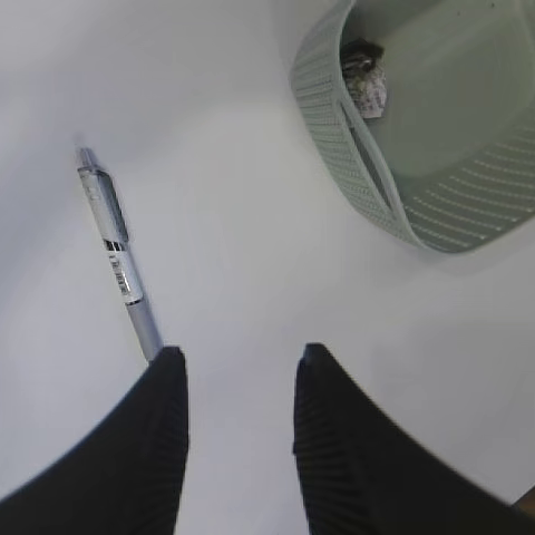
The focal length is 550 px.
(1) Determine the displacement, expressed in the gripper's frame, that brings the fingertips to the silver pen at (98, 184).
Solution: Measured from the fingertips in the end effector's frame, the silver pen at (98, 184) lies 0.076 m to the left, 0.023 m down and 0.198 m forward.
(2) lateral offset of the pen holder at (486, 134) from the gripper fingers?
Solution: Measured left/right from the fingertips, the pen holder at (486, 134) sits 0.178 m to the right.
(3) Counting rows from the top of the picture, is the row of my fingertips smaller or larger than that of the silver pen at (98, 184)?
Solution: The row number is larger for the fingertips.
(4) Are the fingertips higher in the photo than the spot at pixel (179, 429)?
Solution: Yes.
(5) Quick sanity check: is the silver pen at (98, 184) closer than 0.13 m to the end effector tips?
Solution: No
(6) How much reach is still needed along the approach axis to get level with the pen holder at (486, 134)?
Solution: The approach depth from the fingertips to the pen holder at (486, 134) is about 0.279 m.
